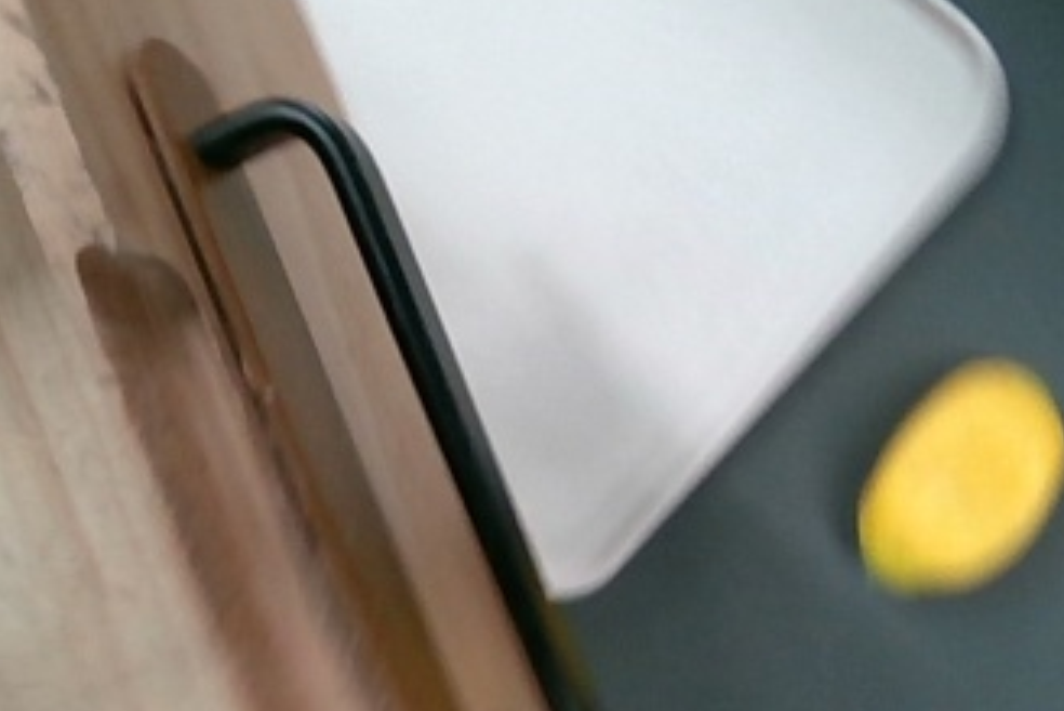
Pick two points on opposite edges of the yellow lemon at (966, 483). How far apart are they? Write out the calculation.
Physical span ≈ 8.4 cm
Edges: (875, 574), (1050, 400)
Span in pixels = √((1050 − 875)² + (574 − 400)²) = 247 px
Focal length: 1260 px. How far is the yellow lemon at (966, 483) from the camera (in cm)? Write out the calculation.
Depth = focal length × physical span ÷ span in pixels = 1260 × 8.4 ÷ 247 = 42.9 cm
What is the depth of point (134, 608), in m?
0.320
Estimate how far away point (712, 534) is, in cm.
49.5
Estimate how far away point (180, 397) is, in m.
0.186
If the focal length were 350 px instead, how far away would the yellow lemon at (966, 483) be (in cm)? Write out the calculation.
Depth = focal length × physical span ÷ span in pixels = 350 × 8.4 ÷ 247 = 11.9 cm
